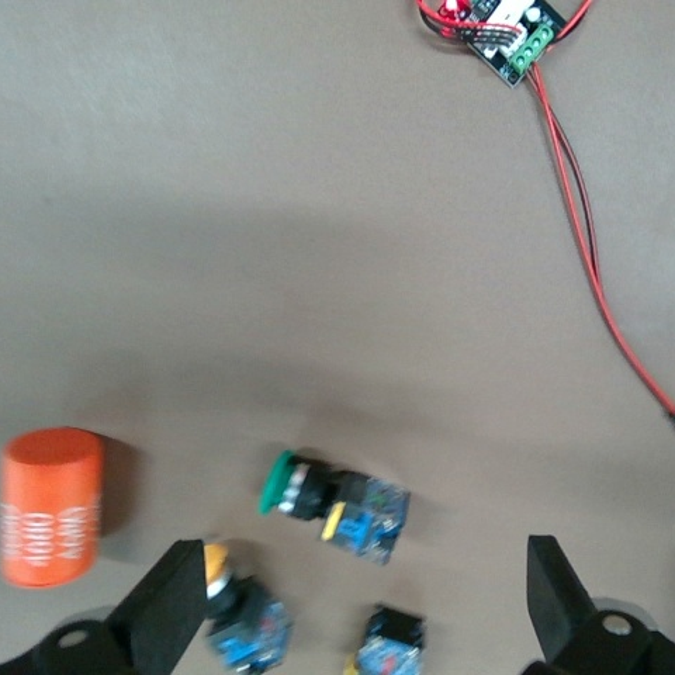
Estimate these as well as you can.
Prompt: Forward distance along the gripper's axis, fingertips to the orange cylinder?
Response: ~128 mm.

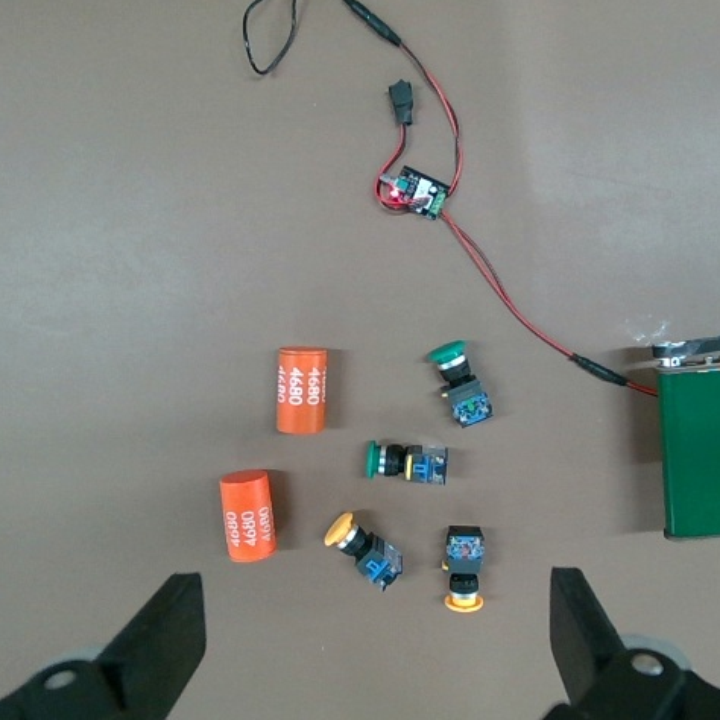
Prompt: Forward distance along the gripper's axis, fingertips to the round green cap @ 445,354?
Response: ~396 mm.

